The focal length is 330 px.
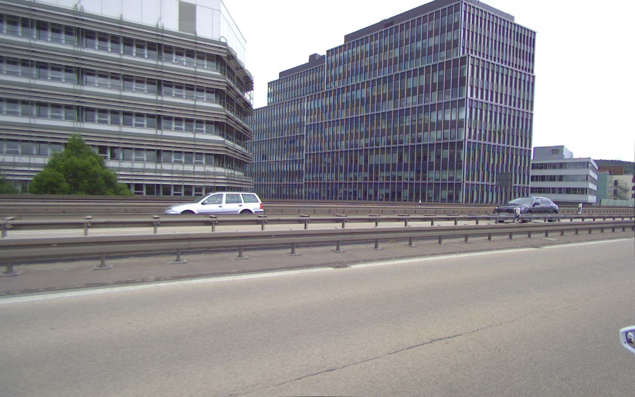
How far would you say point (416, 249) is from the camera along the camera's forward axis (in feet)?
30.1

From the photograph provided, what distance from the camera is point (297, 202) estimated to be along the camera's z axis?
2382cm

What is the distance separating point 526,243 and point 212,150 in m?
41.1

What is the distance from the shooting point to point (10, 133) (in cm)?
3524

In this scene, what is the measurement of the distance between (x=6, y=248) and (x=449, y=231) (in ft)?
34.8

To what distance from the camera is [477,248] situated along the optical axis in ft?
33.4

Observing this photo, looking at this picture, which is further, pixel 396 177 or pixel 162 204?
pixel 396 177

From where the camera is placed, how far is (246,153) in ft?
195

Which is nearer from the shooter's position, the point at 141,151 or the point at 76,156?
the point at 76,156

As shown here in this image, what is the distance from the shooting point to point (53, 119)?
37.7 meters

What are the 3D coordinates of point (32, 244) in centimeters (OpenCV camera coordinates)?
(-483, 71, 547)

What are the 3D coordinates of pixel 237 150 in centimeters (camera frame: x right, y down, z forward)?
(-1397, -820, 5504)

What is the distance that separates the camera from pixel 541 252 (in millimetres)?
9701

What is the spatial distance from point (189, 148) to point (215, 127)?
4.93 m

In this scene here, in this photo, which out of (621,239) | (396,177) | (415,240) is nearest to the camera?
(415,240)

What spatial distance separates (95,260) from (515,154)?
8690cm

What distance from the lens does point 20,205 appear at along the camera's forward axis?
53.5ft

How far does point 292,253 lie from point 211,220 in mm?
2247

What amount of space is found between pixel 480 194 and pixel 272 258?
2909 inches

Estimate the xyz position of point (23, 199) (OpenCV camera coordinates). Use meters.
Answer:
(-14.84, -0.05, 16.32)

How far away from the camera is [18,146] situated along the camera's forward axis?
3654cm

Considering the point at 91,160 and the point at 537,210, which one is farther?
the point at 91,160

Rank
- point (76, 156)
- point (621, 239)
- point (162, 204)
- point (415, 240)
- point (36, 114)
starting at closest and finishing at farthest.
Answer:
point (415, 240) < point (621, 239) < point (162, 204) < point (76, 156) < point (36, 114)
